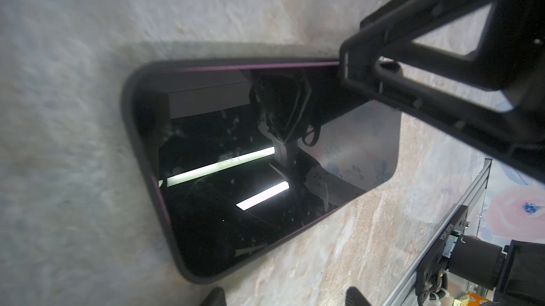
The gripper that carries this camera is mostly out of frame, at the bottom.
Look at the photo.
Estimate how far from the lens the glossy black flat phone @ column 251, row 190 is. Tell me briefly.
The depth is 0.092m.
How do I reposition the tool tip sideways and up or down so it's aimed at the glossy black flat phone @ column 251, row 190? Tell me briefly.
I'd say 0.014m to the left and 0.043m up.
